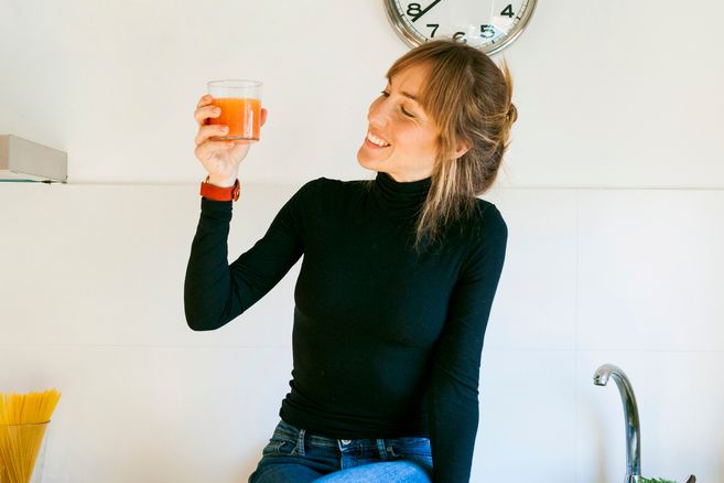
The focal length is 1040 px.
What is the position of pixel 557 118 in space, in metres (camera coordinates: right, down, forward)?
(0.45, -0.29, 2.50)

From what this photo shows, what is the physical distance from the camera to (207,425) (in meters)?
2.41

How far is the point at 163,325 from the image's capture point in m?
2.40

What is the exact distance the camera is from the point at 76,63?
241cm

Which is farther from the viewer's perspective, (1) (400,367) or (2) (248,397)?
(2) (248,397)

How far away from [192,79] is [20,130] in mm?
425

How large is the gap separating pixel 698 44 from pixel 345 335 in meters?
1.17

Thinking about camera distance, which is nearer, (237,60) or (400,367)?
(400,367)

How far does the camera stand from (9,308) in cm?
237

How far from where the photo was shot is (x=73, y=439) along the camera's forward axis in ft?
7.80

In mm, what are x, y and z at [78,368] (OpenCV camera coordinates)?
(-661, 298, 2382)

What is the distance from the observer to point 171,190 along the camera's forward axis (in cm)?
240

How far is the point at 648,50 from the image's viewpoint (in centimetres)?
253

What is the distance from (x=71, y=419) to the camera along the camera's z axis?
2.38 meters

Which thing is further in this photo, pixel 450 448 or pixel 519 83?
pixel 519 83

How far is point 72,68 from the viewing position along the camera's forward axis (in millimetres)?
2409

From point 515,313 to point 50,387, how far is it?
1.10 meters

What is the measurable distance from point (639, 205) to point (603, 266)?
0.17 m

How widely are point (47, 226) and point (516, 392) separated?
116cm

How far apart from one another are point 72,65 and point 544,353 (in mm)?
1298

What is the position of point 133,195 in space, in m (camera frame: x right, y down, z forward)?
(-0.53, -0.11, 2.40)
